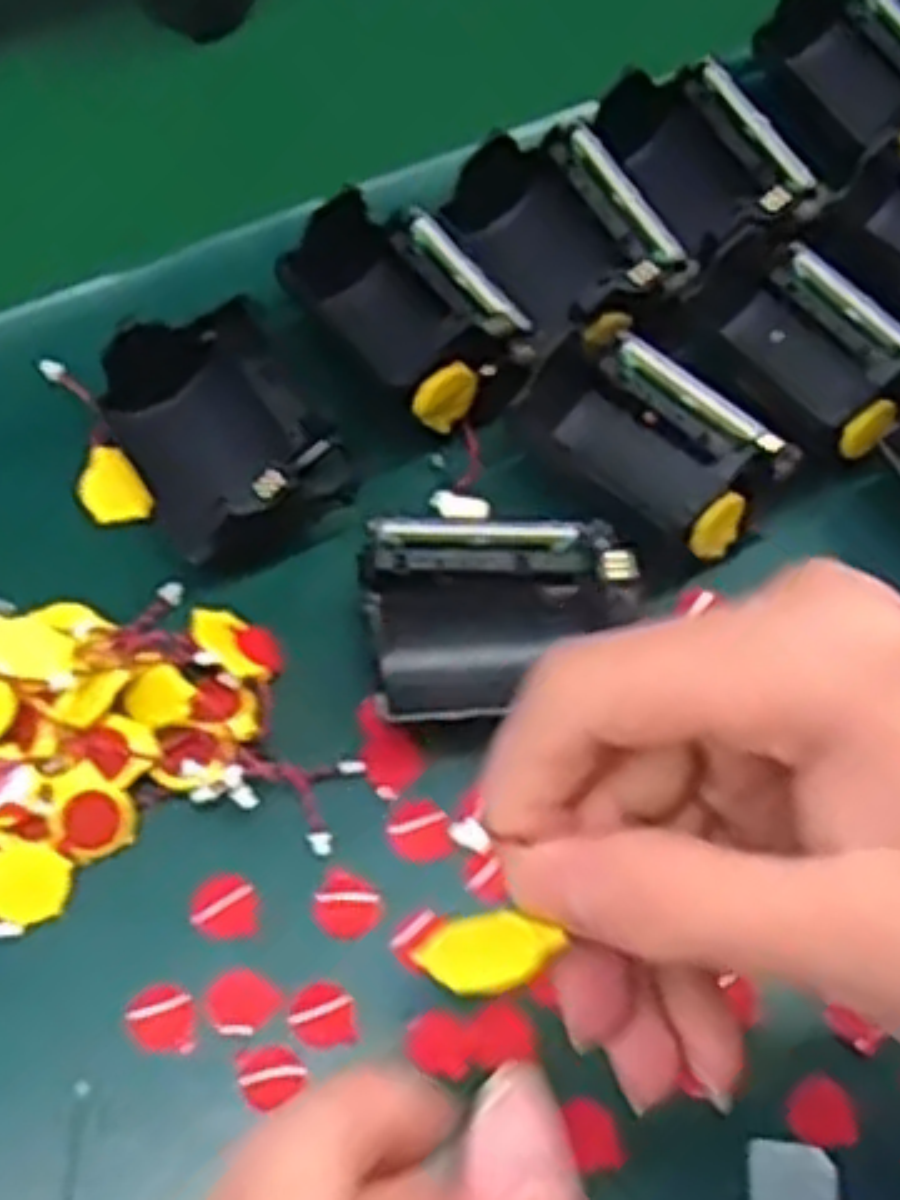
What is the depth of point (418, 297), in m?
0.413
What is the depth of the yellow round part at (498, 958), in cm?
25.1
